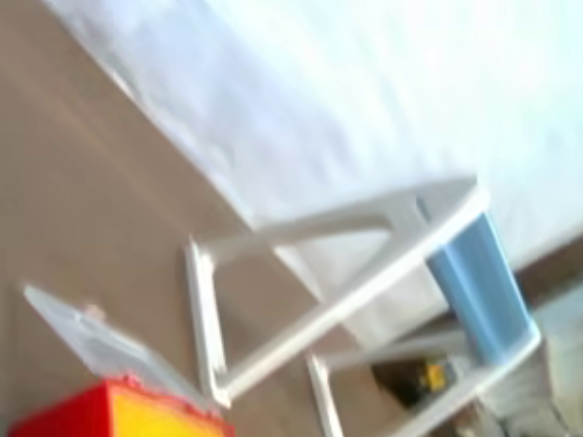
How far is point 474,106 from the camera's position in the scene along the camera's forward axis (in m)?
0.795

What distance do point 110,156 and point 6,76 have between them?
119 mm

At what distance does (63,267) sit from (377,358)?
0.463 meters

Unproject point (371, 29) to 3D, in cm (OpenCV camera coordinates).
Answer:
(8.8, -20.6, 67.2)

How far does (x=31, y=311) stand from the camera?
34.8cm

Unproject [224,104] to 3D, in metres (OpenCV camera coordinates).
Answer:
(-0.076, -0.127, 0.690)

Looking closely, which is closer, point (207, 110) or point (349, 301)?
point (349, 301)

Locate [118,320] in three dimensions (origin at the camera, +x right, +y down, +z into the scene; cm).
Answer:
(-12.2, 7.2, 43.0)

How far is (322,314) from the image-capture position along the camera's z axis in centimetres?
48.9

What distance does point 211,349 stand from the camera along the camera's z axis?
0.514 metres

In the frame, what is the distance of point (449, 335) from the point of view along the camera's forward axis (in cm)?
71.6

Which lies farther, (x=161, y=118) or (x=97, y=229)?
(x=161, y=118)

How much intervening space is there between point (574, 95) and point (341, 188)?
33.6cm

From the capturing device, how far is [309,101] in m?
0.718

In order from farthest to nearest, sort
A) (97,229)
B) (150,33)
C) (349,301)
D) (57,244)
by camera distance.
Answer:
(150,33), (349,301), (97,229), (57,244)

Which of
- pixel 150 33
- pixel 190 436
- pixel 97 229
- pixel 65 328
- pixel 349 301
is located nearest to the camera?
pixel 190 436

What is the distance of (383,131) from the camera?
784 millimetres

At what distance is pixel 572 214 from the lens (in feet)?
3.355

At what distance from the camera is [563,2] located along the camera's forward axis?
28.12 inches

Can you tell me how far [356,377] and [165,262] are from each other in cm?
57.9

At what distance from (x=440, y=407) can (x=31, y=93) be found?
0.526 metres

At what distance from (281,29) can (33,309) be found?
1.338ft

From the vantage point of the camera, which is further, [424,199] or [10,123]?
[424,199]
